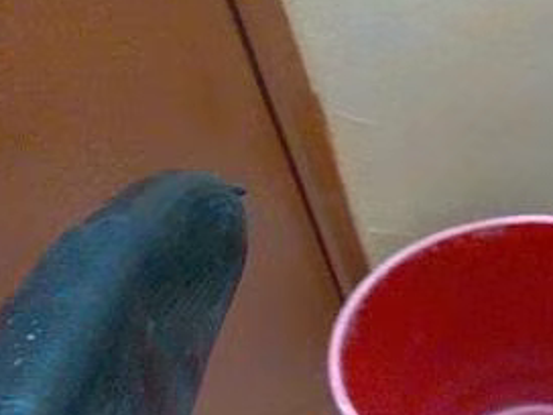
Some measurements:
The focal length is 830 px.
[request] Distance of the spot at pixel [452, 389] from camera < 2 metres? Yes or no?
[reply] yes
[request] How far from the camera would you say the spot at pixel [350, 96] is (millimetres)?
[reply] Depth: 741 millimetres.
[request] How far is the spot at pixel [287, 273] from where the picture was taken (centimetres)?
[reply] It's roughly 84.9 centimetres from the lens.
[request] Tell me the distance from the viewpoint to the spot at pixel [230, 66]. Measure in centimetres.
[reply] Depth: 69.8 centimetres.
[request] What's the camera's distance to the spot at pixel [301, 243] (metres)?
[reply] That's 0.830 metres.
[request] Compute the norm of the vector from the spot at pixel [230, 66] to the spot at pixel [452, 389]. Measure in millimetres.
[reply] Roughly 420 millimetres in a straight line.
